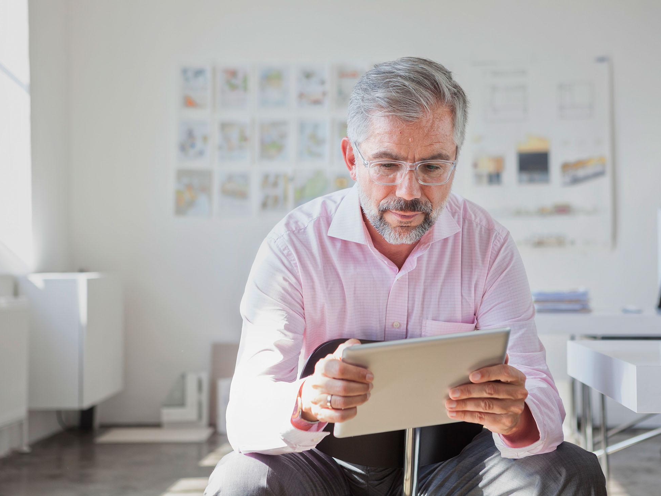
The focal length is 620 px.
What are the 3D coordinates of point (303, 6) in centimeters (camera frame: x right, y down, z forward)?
(-18, -156, 404)

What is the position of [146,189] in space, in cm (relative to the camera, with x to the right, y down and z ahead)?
(-119, -38, 403)

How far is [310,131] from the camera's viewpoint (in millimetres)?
4039

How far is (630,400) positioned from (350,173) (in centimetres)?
76

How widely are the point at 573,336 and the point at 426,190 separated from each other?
1.51 m

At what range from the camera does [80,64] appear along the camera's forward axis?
4058 millimetres

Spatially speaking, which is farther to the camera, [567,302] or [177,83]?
[177,83]

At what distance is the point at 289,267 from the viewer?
138cm

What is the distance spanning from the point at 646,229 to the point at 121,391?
346 cm

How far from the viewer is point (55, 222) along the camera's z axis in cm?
385

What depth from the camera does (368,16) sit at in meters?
4.02

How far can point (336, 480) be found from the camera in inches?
50.4

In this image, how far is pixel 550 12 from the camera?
396 centimetres

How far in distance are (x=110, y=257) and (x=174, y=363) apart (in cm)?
80

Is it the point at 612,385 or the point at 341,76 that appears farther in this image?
the point at 341,76

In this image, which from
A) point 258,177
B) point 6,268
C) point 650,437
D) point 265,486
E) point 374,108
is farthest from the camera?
point 258,177

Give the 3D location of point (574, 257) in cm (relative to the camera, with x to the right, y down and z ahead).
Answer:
(153, 6, 390)

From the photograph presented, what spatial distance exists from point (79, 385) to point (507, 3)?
3.43 meters

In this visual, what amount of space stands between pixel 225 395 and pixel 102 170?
1.65 metres

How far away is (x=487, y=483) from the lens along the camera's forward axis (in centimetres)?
119

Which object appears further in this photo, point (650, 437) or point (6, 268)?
point (6, 268)

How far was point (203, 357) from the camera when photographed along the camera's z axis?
13.1ft

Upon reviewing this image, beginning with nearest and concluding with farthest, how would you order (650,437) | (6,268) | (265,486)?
(265,486), (650,437), (6,268)
